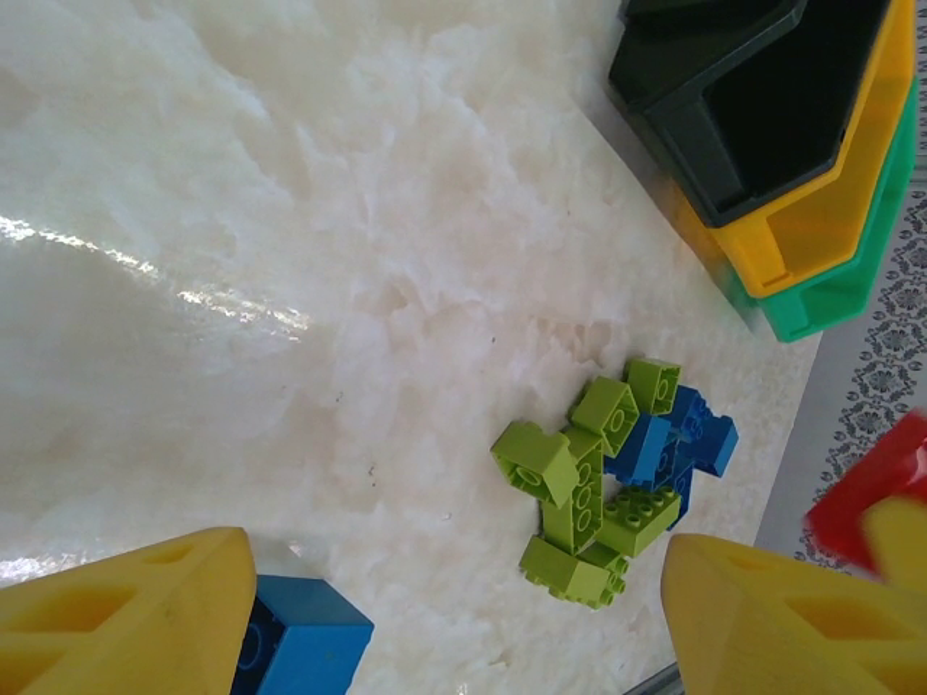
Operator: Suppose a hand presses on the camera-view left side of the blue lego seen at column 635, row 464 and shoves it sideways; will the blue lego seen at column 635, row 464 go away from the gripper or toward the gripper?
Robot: away from the gripper
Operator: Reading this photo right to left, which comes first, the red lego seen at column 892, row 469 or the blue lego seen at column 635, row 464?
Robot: the red lego
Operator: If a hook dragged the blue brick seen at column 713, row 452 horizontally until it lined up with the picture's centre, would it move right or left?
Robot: left
